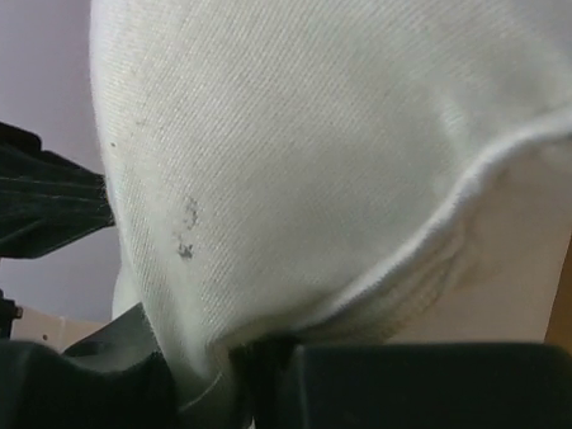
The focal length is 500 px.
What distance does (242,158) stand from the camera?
7.1 centimetres

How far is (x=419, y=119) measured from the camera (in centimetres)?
7.2

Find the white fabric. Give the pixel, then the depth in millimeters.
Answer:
[349,107], 70 millimeters

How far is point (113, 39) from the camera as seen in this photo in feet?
0.23

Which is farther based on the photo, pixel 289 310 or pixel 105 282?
pixel 105 282

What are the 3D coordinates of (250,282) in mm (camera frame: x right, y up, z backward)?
(-5, -10, -74)

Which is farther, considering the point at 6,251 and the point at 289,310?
the point at 6,251

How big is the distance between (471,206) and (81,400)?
6.0 centimetres

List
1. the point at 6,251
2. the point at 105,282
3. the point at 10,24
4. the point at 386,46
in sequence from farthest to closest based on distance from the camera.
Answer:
the point at 105,282 → the point at 10,24 → the point at 6,251 → the point at 386,46

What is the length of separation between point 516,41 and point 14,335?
529 millimetres

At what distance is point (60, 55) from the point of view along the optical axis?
0.72m

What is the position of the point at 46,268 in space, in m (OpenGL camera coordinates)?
(-0.433, -0.098, -0.882)

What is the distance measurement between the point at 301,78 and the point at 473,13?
2.4 centimetres

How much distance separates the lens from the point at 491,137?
0.07 meters

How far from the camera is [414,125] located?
0.07m

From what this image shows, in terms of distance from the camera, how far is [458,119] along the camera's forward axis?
0.07m

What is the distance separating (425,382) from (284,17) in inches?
1.97

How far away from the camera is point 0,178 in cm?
17.8
